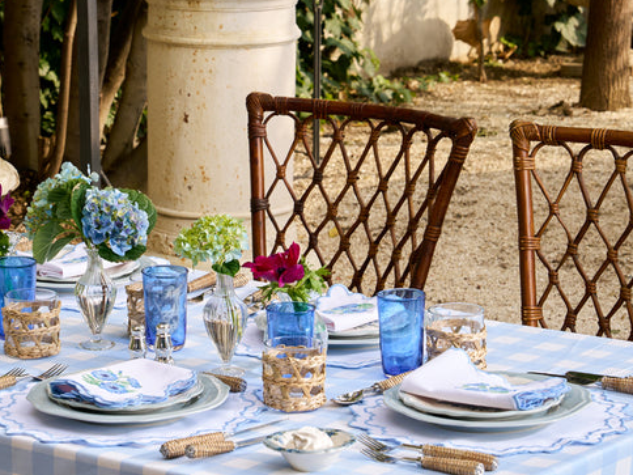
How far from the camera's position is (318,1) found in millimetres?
6025

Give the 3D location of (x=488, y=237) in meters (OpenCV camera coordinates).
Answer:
(0.56, 0.00, 5.37)

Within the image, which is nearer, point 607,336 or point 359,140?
point 607,336

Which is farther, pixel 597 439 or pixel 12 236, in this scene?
pixel 12 236

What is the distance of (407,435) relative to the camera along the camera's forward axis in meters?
1.82

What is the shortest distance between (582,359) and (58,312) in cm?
67

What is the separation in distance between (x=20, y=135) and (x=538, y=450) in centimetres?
372

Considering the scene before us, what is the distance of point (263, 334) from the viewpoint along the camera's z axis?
2.17 metres

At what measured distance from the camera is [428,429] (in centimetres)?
184

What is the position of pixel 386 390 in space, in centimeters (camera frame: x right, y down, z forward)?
(8, 18, 196)

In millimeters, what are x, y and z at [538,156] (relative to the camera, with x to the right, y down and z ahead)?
(864, -319, 6404)

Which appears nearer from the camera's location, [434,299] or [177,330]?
[177,330]

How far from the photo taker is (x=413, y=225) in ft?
9.12

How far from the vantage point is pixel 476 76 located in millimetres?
8121

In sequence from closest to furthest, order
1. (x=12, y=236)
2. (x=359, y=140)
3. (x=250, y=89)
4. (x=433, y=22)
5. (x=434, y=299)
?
(x=12, y=236) < (x=250, y=89) < (x=434, y=299) < (x=359, y=140) < (x=433, y=22)

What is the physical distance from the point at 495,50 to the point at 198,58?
4886mm

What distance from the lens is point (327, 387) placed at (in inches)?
78.7

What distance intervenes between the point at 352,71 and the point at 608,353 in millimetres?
5302

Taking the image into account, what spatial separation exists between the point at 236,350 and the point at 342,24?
5272 millimetres

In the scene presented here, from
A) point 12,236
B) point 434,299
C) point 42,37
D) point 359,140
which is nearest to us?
point 12,236

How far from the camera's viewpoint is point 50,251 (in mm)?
2146

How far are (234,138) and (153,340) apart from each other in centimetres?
191

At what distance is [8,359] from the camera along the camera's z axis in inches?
81.7
